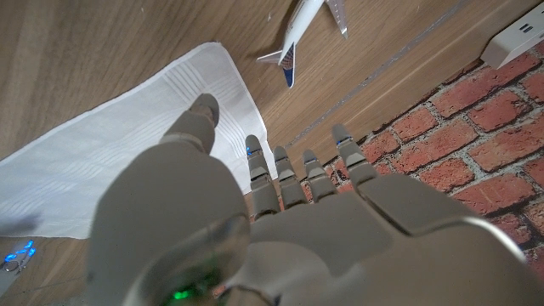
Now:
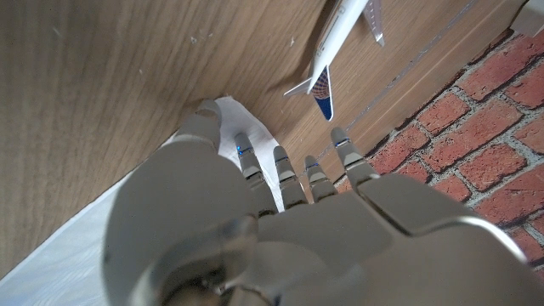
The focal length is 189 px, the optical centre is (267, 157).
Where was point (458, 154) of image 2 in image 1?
[421, 162]
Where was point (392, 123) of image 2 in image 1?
[369, 125]
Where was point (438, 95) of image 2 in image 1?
[413, 107]
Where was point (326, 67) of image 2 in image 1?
[294, 44]
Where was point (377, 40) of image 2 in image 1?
[342, 33]
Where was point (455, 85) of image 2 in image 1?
[429, 100]
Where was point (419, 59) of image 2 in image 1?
[390, 65]
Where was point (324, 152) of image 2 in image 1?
[300, 135]
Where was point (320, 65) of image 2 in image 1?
[289, 42]
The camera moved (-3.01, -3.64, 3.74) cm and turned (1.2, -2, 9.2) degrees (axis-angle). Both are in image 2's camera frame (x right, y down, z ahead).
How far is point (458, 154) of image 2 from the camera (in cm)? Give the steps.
Match in image 1: (421, 162)
Lens distortion: small
Without the rotation = (421, 162) rotated by (-1.2, 2, -9.2) degrees = (431, 140)
Disparity in x = 431 - 458 = -27 px
Pixels from centre = 431 - 267 = 164 px
Depth = (focal length × move right - pixels from centre × move ahead) / disparity = (189 × (-3.01) - 164 × 3.74) / (-27) = (-568.89 - 613.36) / (-27) = -1182.25 / (-27) = 43.8 cm
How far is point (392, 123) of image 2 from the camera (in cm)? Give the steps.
Match in image 1: (369, 125)
Lens distortion: small
Without the rotation = (369, 125) rotated by (-1.2, 2, -9.2) degrees = (371, 112)
Disparity in x = 371 - 392 = -21 px
Pixels from centre = 371 - 267 = 104 px
Depth = (focal length × move right - pixels from centre × move ahead) / disparity = (189 × (-3.01) - 104 × 3.74) / (-21) = (-568.89 - 388.96) / (-21) = -957.85 / (-21) = 45.6 cm
